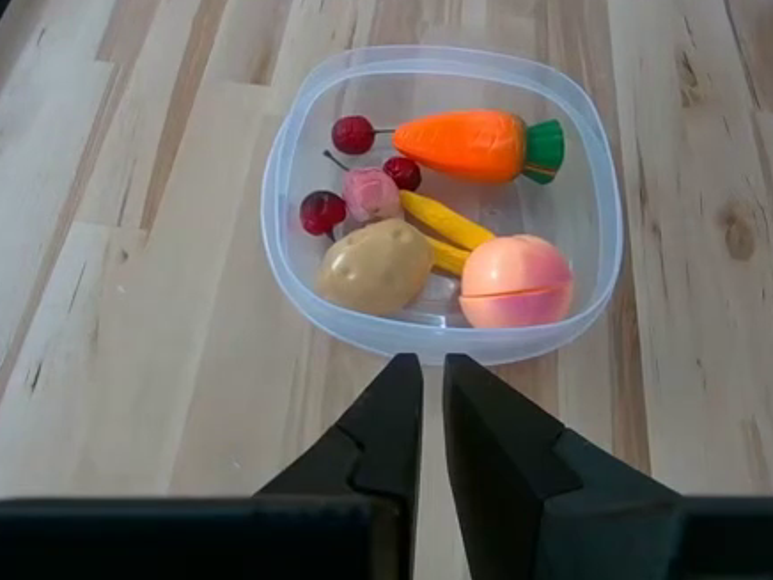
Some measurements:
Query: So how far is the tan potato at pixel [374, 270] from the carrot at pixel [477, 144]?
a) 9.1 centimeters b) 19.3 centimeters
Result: a) 9.1 centimeters
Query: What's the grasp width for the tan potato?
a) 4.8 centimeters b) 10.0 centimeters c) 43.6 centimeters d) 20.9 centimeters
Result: a) 4.8 centimeters
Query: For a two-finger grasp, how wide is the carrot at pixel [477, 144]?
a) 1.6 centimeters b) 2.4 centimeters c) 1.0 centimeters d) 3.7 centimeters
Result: d) 3.7 centimeters
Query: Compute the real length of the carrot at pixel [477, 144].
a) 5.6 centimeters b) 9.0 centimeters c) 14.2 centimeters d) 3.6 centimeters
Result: b) 9.0 centimeters
